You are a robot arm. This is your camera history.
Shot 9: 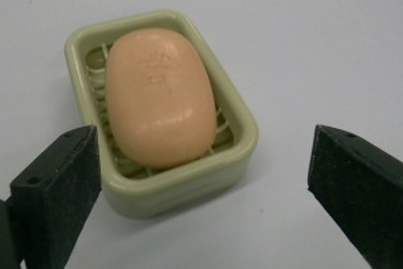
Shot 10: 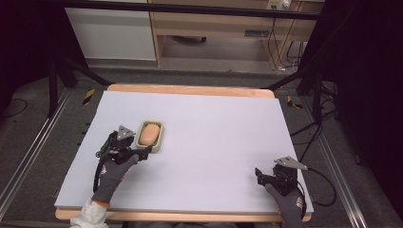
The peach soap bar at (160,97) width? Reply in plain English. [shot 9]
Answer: Side to side, the width of the peach soap bar at (160,97) is about 5.7 centimetres.
